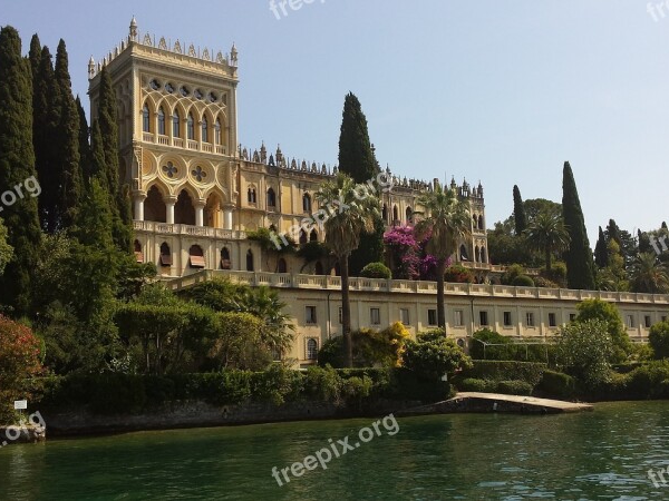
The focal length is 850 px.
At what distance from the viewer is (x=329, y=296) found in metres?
52.7

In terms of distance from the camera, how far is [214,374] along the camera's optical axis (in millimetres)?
39760

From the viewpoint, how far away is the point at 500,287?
62.0 meters

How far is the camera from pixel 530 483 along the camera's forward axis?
2064cm

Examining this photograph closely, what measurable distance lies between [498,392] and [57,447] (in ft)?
79.9

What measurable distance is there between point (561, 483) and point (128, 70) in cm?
5056

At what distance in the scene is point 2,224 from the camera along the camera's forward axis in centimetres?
3792

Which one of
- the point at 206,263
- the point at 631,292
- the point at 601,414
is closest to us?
the point at 601,414

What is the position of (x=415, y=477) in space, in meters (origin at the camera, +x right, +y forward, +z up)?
(2.15, 22.43, -6.03)

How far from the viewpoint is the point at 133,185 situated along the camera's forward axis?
60.2 meters

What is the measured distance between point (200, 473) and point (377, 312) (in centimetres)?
3116

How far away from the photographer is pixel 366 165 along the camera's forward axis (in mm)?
66392

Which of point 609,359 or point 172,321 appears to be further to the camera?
point 609,359

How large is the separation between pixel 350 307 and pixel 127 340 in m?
16.3

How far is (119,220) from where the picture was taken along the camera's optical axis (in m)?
46.6

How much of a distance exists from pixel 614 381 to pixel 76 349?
102 feet

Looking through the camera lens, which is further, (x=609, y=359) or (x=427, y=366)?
(x=609, y=359)

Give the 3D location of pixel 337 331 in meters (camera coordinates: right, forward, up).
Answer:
(0.18, 52.36, -5.00)

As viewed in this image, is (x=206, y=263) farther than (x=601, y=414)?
Yes

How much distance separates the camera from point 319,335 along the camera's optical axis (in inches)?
2031

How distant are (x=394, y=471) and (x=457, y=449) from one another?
517cm

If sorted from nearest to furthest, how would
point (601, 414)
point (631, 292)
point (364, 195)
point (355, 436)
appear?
point (355, 436), point (601, 414), point (364, 195), point (631, 292)

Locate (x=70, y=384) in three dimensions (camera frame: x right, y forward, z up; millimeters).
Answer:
(-11408, 37005, -5818)
